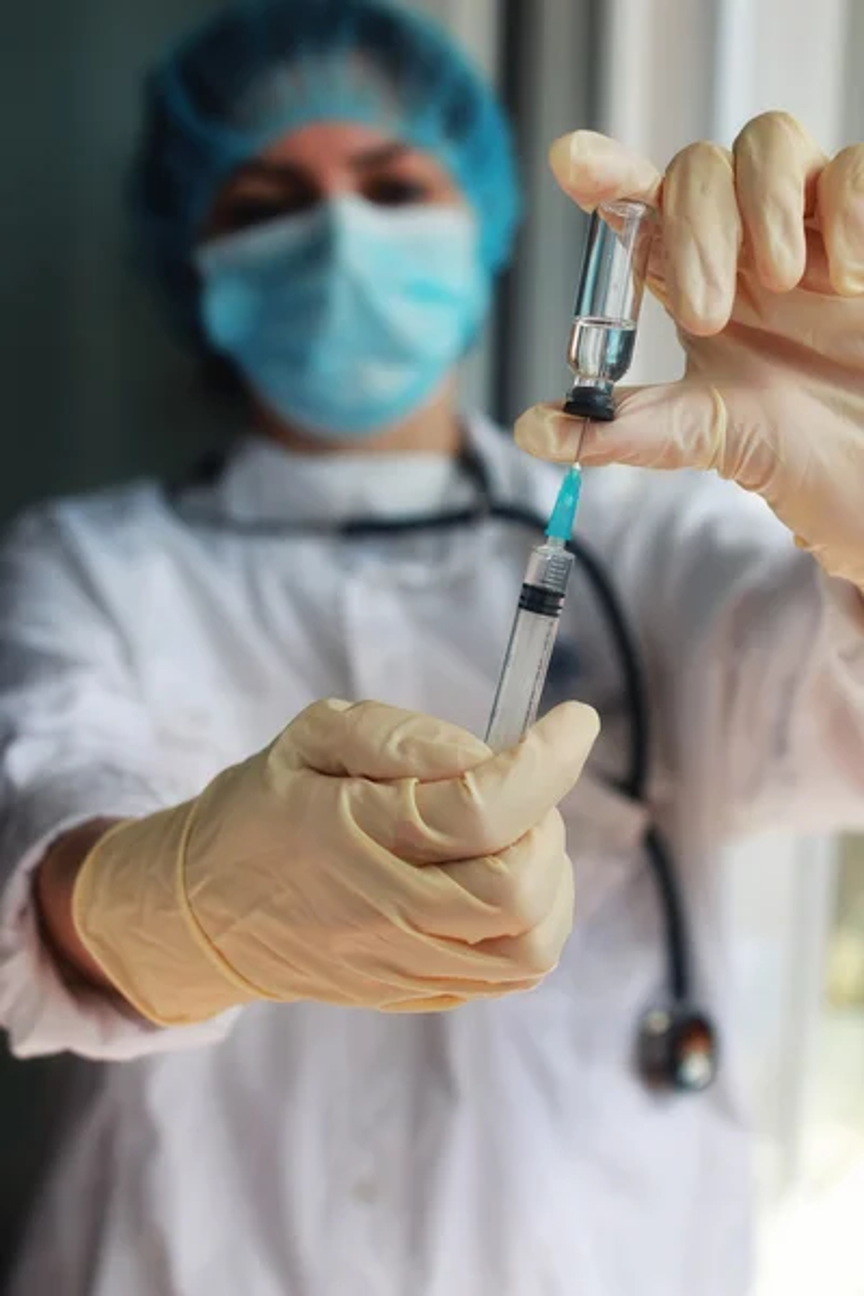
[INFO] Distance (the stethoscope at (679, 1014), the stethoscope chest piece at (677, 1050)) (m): 0.016
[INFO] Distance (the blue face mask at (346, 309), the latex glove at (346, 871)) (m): 0.373
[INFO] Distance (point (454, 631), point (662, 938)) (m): 0.169
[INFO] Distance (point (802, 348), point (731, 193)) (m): 0.061
